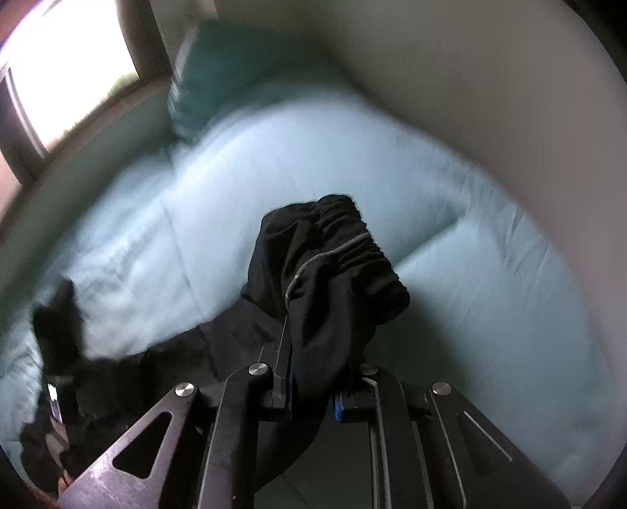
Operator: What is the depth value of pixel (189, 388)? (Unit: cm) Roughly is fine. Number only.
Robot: 6
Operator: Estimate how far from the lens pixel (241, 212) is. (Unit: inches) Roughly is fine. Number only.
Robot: 10
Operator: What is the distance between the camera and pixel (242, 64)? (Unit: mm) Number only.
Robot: 341
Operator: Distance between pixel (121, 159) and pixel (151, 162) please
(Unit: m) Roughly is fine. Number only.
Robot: 0.15
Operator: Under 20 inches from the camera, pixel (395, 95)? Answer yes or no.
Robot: yes
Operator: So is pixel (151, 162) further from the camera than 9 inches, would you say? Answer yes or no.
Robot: yes
